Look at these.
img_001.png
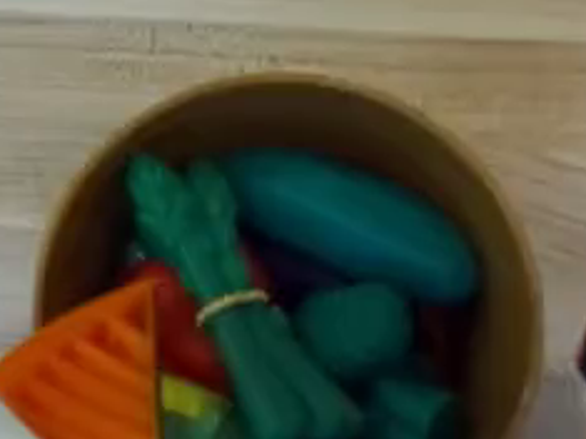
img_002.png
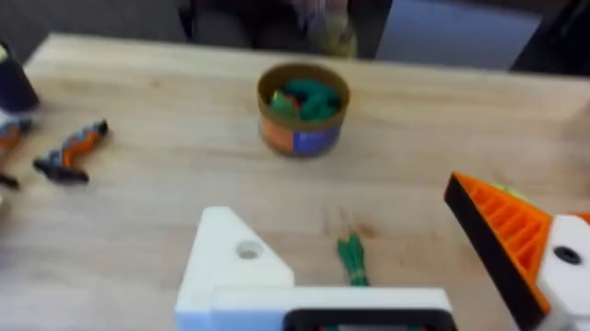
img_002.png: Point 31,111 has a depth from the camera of 22.0in.
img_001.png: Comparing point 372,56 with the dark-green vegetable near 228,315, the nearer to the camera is the dark-green vegetable near 228,315.
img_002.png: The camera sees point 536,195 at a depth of 20.8in.
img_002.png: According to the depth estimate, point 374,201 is 19.7in from the camera.
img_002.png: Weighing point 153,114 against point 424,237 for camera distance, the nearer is point 424,237.
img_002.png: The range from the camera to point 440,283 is 17.1in.
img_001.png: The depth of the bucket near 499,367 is 10.6in.
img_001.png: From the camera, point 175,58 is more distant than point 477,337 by 3.3in.
